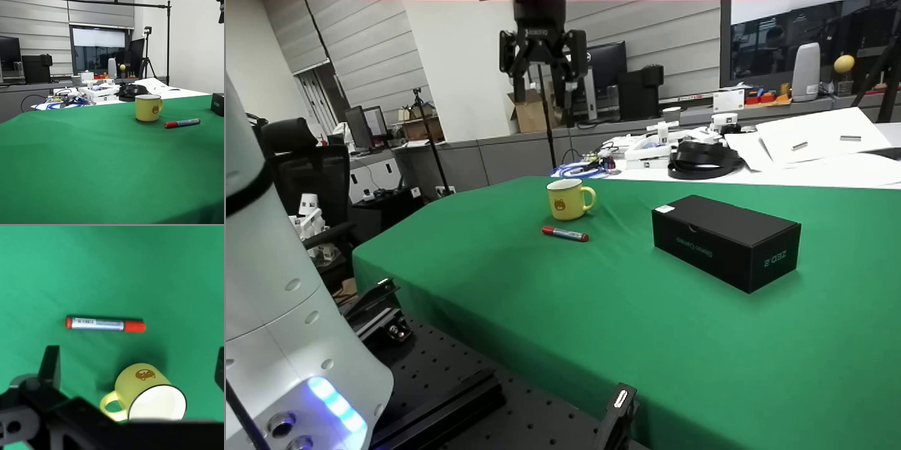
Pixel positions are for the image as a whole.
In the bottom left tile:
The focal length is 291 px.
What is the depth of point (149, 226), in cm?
42.6
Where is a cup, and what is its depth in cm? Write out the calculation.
Pixel: (139, 382)
Opposite edges: (109, 393), (180, 390)
Span in the image = sqrt((180 - 109)^2 + (393 - 390)^2) = 71 px
Actual span: about 11.4 cm
Distance = focal length * actual span / span in the image = 291 * 11.4 / 71 = 46.7 cm
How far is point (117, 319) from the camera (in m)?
0.465
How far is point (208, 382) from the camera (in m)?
0.550
